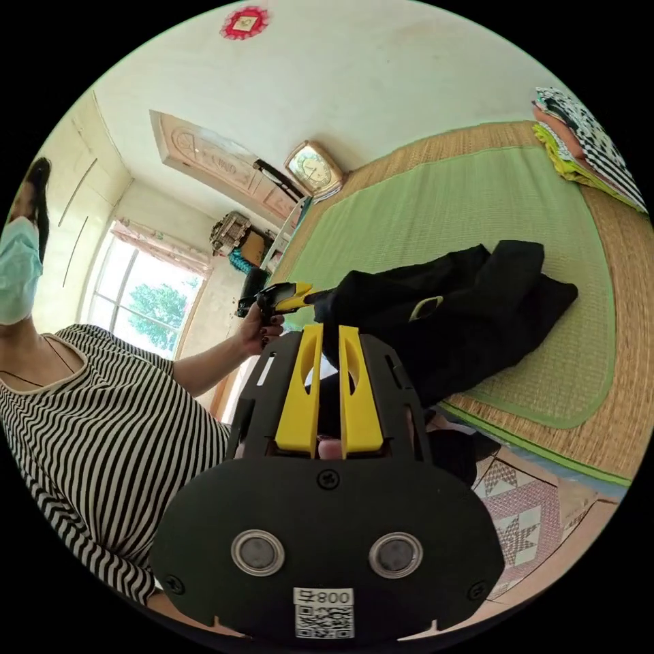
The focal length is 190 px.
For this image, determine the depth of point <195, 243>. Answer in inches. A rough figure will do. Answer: Point <195, 243> sits 89 in from the camera.
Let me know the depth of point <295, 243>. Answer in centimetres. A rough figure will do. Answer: The distance between the lens and point <295, 243> is 109 cm.
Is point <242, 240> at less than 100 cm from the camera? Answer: No.
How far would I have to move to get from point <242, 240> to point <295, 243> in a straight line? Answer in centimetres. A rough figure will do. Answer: The distance separating point <242, 240> and point <295, 243> is roughly 145 cm.
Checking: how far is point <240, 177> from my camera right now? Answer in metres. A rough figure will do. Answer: The distance between the lens and point <240, 177> is 1.31 m.
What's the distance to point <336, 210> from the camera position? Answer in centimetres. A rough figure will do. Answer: The camera sees point <336, 210> at a depth of 84 cm.
